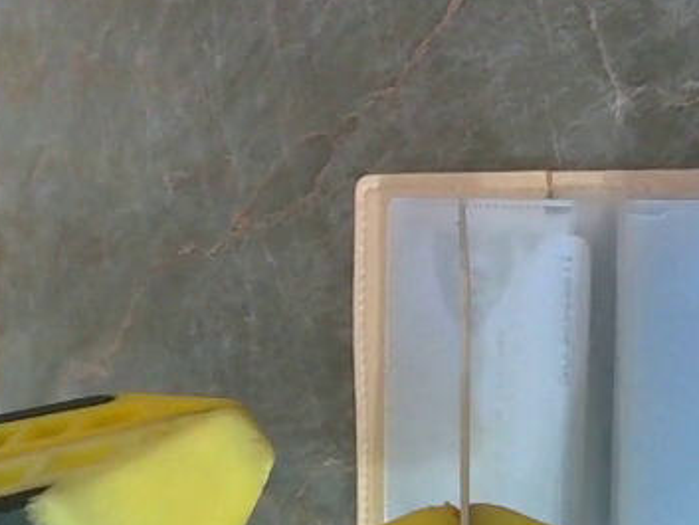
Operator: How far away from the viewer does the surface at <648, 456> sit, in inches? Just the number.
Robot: 5.0
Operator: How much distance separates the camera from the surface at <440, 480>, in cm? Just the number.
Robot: 17.2
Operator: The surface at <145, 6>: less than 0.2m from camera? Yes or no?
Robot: no
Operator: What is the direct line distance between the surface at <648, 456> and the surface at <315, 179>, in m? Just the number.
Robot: 0.128
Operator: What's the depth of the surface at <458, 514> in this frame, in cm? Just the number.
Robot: 8.6
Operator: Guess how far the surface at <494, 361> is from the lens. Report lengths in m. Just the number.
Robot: 0.157
